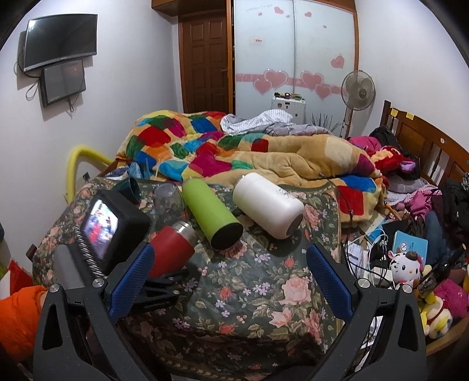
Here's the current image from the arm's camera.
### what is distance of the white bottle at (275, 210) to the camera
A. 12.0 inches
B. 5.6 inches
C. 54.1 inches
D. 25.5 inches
A. 12.0 inches

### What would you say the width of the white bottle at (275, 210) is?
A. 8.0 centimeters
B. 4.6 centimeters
A. 8.0 centimeters

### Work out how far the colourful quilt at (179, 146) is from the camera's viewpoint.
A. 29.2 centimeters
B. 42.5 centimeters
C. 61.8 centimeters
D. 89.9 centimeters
D. 89.9 centimeters

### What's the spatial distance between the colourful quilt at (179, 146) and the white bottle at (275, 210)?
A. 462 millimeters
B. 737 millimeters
B. 737 millimeters

